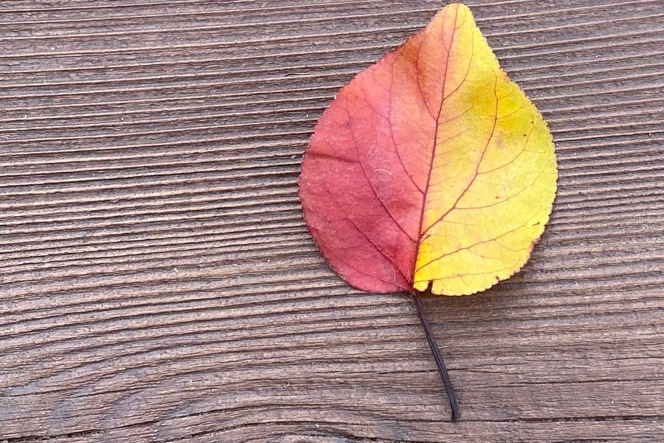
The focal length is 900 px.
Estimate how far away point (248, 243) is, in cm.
19.4
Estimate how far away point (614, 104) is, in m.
0.200
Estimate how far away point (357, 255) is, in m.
0.190
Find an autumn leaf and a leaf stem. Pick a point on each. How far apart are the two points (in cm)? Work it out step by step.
Autumn leaf: pixel (430, 170), depth ≈ 18.5 cm
Leaf stem: pixel (437, 357), depth ≈ 18.8 cm
Offset in the image plane ≈ 3.9 cm
Depth offset = 18.8 − 18.5 = 0.3 cm
Distance = √(offset in the image plane² + depth offset²) = √(3.9² + 0.3²) = 3.9 cm
